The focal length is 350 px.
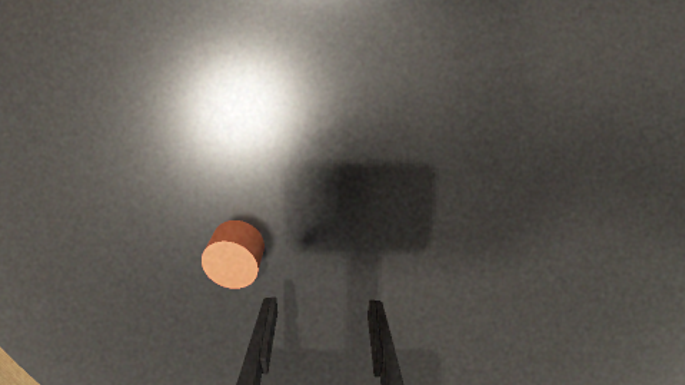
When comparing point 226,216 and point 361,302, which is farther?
point 361,302

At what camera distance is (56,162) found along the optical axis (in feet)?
0.495

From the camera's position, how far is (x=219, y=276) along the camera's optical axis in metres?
0.161

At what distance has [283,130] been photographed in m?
0.152

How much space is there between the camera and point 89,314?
0.658 ft

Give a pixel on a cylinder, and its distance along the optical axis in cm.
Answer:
(233,254), 15.5 cm

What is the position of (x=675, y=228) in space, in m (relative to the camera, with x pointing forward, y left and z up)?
(0.187, -0.270, -0.023)

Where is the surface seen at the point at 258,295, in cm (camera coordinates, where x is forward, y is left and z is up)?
(19.2, 4.9, -6.0)

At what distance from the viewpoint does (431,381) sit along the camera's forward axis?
23.6 centimetres

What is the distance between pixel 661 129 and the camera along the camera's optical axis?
0.504ft

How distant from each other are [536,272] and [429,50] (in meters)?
0.151

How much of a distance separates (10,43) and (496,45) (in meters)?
0.257

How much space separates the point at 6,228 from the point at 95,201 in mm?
107

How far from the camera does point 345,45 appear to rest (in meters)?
0.138

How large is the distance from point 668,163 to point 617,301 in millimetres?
120

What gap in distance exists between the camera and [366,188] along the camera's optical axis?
6.53 inches

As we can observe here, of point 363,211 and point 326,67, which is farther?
point 363,211

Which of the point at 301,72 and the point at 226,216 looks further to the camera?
the point at 226,216
